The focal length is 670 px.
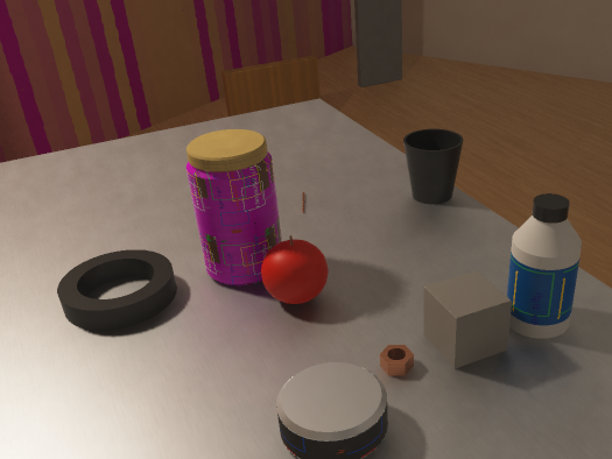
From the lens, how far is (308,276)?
2.122ft

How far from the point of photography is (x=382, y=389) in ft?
1.674

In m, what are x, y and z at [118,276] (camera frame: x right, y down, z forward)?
(-0.202, 0.052, 0.750)

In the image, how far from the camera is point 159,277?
70.1cm

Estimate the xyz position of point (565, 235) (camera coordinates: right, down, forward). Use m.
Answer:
(0.221, 0.005, 0.557)

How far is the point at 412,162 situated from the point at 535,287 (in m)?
0.294

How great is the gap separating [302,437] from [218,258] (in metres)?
0.266

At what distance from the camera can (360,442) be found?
481 mm

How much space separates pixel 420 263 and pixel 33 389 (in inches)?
15.54

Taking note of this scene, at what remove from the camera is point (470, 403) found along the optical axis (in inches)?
21.00

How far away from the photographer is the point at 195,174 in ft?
2.185

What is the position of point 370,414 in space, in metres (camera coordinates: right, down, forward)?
(0.047, 0.136, 0.487)

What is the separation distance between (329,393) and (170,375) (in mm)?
164

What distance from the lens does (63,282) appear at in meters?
0.709

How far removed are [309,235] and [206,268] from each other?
0.134 metres

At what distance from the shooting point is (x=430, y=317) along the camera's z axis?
59.3 cm

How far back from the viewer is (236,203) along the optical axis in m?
0.666

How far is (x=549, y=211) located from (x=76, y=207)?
2.040 feet
